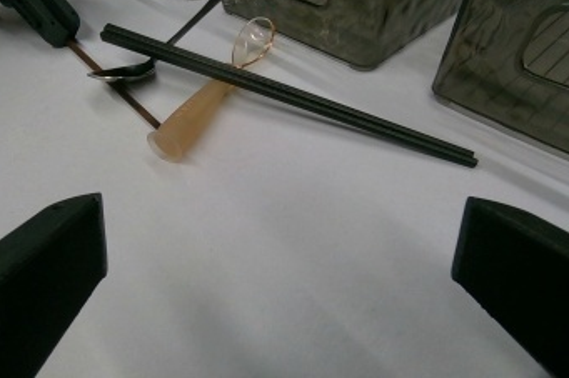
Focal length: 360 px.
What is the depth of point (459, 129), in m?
0.188
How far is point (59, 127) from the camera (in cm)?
22.6
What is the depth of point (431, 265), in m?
0.142
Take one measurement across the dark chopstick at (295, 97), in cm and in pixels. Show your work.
Physical size ≈ 23.3 cm
Opposite edges: (103, 30), (477, 161)
Size in pixels = √((477 - 103)² + (161 - 30)²) = 396 px
